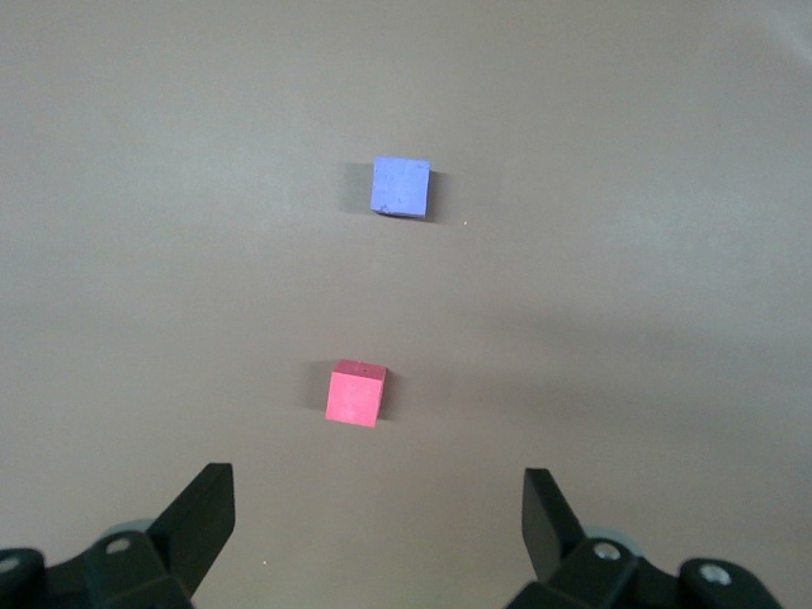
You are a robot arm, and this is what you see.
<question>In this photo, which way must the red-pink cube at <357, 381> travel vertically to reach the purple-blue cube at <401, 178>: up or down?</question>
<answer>up</answer>
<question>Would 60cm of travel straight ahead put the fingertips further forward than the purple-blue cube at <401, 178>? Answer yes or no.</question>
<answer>yes</answer>
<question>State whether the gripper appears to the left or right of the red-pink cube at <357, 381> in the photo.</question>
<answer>right</answer>
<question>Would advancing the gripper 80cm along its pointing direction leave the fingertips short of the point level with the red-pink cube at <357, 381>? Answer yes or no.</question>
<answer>no</answer>
